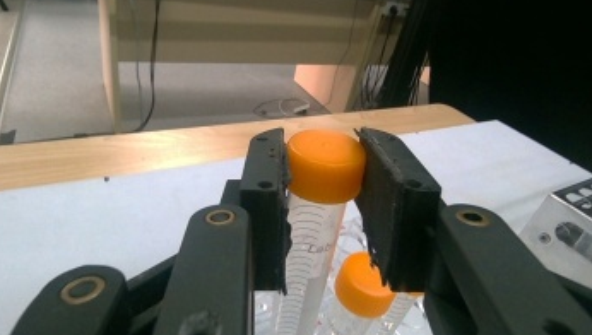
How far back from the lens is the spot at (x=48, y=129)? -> around 148.8 cm
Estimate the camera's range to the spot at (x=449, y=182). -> around 43.3 cm
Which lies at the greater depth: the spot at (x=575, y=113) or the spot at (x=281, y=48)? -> the spot at (x=281, y=48)
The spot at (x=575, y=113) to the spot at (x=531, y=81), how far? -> around 16.0 cm
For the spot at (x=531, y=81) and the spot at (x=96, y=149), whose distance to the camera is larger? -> the spot at (x=531, y=81)
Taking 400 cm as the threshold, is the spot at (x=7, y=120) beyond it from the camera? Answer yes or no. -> no
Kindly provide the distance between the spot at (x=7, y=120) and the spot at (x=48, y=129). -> around 17.5 cm
